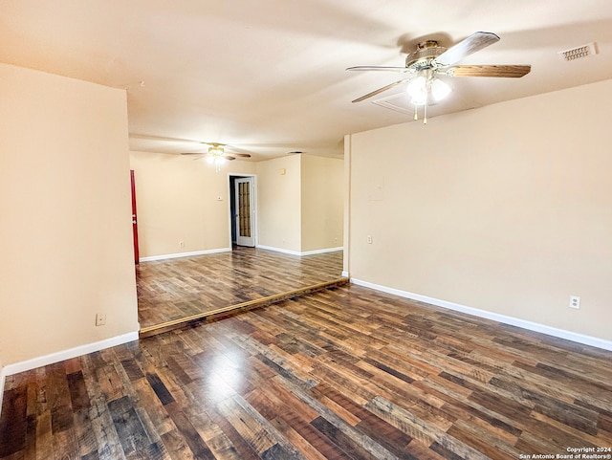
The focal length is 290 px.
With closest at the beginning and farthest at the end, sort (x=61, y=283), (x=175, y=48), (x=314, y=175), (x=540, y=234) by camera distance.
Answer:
1. (x=175, y=48)
2. (x=61, y=283)
3. (x=540, y=234)
4. (x=314, y=175)

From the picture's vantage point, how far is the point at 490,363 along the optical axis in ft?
8.40

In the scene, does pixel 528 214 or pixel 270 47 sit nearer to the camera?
pixel 270 47

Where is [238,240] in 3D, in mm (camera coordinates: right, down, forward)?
(-2061, 322, 8875)

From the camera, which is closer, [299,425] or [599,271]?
[299,425]

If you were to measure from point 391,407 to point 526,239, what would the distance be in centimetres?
249

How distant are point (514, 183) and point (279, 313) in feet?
10.4

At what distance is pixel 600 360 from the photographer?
8.56ft

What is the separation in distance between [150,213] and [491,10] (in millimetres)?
6752

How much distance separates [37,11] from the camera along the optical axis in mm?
1644

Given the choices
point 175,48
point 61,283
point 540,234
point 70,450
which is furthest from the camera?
point 540,234

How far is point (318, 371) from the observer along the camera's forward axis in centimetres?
245

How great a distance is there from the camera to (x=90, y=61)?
2.25 m

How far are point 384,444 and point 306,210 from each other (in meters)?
5.70

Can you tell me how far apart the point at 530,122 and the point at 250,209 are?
661 cm

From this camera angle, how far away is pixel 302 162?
22.7 feet

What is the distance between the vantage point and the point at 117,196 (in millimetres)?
2836

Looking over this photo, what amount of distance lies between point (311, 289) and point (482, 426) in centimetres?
292

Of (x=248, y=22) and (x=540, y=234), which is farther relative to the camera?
(x=540, y=234)

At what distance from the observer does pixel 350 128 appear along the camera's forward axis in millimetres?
4434

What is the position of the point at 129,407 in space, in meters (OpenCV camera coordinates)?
(-1.23, 1.24, 2.02)

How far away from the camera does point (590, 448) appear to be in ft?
5.51

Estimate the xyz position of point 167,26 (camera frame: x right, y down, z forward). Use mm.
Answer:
(-853, -1258, 1793)
